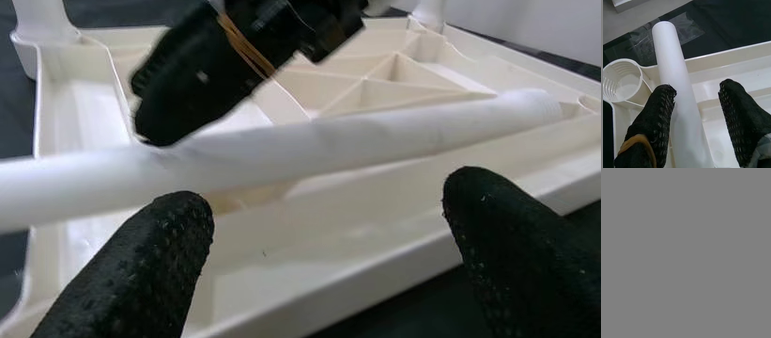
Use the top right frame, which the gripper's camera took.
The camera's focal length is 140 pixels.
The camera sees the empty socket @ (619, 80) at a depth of 191 millimetres.
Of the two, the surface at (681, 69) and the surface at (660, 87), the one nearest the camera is the surface at (660, 87).
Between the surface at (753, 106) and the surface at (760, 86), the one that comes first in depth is the surface at (753, 106).
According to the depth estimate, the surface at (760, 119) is 56 millimetres from the camera.
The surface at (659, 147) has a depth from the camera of 60 millimetres.
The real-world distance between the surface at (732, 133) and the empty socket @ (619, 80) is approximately 165 millimetres.
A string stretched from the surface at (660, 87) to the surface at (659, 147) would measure 38 millimetres.
